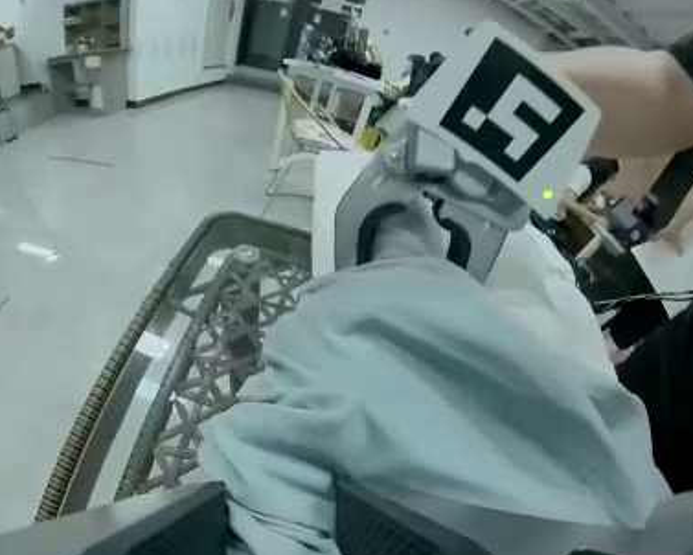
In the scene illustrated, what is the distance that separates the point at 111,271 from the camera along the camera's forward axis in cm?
94.6

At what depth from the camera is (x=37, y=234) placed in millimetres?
922

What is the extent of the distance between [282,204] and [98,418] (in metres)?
1.704

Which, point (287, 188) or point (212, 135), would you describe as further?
point (212, 135)

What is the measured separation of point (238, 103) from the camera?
3295 mm

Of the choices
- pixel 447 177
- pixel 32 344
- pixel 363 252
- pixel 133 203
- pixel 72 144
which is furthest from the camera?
pixel 72 144

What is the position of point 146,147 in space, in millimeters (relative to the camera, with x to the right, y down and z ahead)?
(-1498, -1124, 1829)

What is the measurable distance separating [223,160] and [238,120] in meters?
1.177

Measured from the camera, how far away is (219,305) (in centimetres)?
27.2

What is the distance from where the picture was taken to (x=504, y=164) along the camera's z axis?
149 mm

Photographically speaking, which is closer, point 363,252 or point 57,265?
point 363,252

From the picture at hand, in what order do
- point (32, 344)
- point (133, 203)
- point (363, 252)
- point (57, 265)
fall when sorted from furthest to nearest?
point (133, 203) > point (57, 265) > point (32, 344) > point (363, 252)

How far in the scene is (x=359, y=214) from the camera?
19.7 centimetres

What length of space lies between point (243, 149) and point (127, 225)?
132.8 cm

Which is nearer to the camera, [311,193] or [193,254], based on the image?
[193,254]

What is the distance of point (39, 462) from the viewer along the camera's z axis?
0.373 metres

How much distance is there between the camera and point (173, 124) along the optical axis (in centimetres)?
231.3

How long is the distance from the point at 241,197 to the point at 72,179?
1188mm

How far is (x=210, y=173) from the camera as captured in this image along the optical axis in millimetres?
1763

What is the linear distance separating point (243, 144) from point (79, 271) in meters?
1.824

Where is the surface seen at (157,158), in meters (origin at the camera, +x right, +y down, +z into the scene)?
(-1.317, -0.949, 1.738)

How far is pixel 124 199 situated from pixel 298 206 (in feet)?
3.472

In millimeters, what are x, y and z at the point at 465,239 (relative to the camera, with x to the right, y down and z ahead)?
(83, -28, 197)
